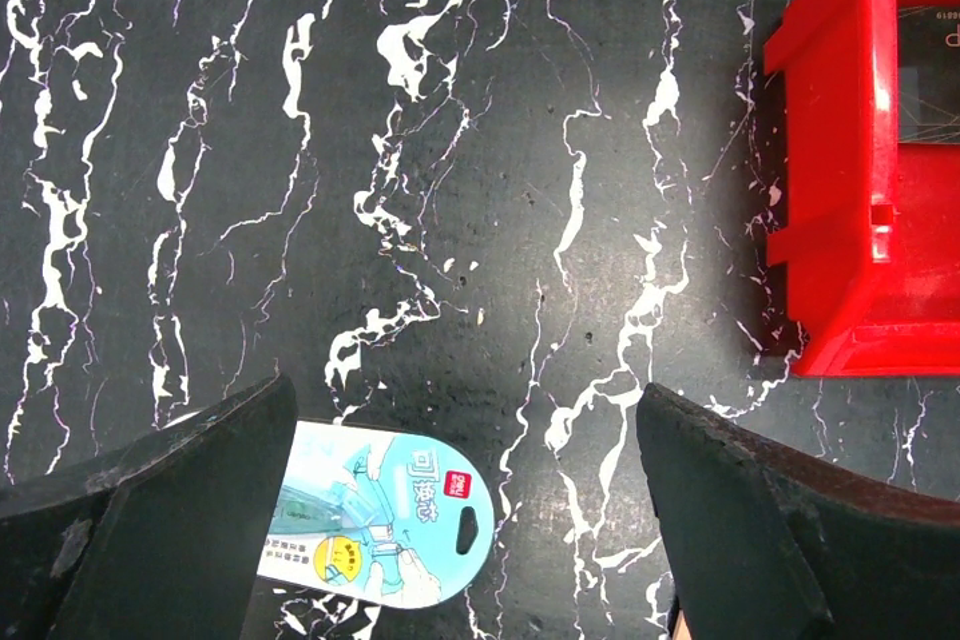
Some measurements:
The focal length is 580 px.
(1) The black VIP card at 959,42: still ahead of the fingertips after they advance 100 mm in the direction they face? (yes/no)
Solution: Yes
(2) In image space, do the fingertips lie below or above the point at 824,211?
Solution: The fingertips appear below the point at 824,211 in the picture.
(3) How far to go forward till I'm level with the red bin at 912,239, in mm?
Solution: About 114 mm.
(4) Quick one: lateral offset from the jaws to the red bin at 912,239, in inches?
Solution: 8 in to the right, approximately.
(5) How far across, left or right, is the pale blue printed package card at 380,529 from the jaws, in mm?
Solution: Best guess: 40 mm to the left.
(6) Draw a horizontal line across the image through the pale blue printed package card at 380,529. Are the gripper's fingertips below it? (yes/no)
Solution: No.
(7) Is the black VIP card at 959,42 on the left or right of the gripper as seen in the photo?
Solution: Hmm, right.
